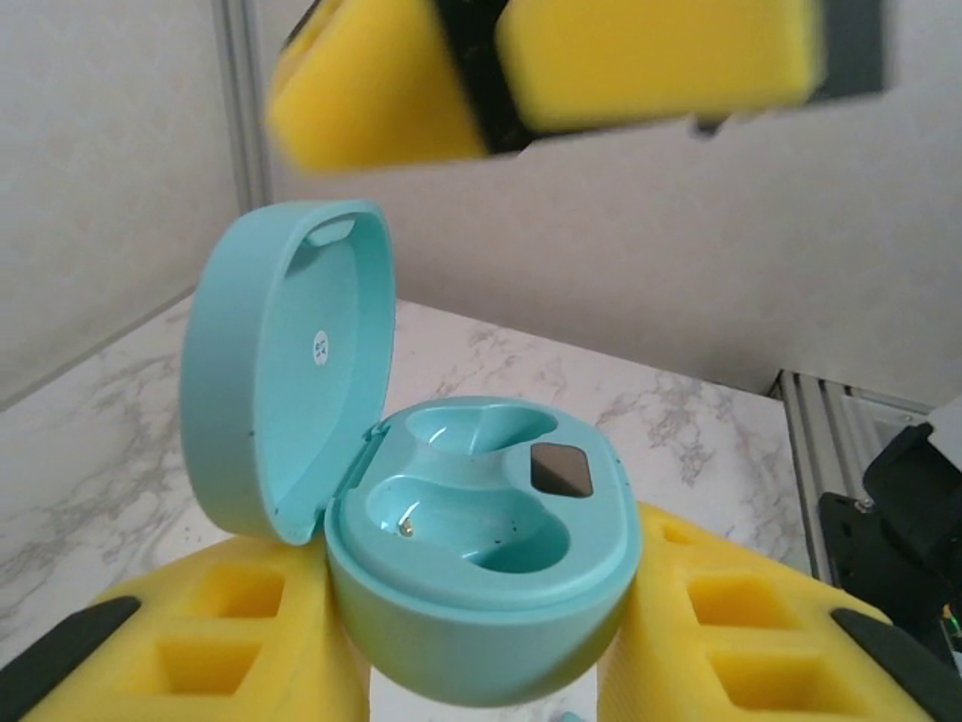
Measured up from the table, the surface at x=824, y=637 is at 33.0 cm.
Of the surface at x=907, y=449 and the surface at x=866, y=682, the surface at x=907, y=449 is lower.
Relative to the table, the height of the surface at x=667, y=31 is 37.6 cm.
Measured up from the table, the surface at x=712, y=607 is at 32.1 cm.
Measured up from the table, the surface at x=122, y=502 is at 0.0 cm.
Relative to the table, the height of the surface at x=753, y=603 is 32.3 cm.
